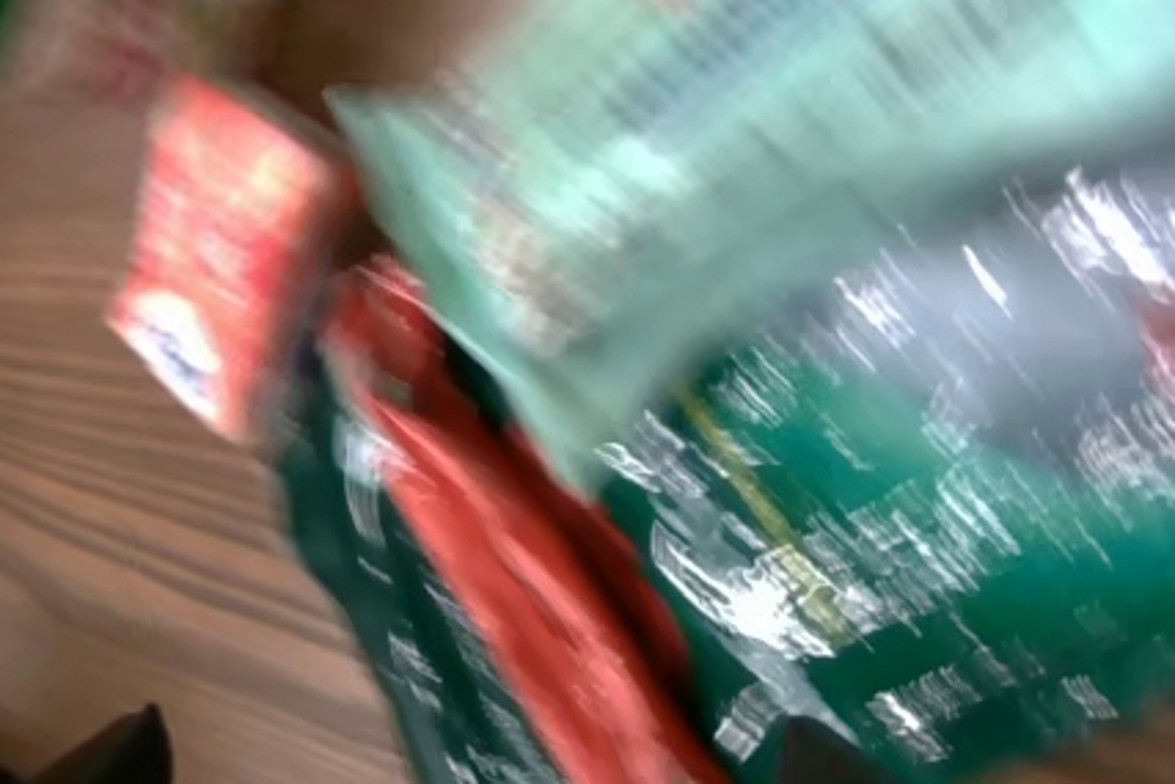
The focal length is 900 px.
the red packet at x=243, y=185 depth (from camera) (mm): 200
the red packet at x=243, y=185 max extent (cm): 8
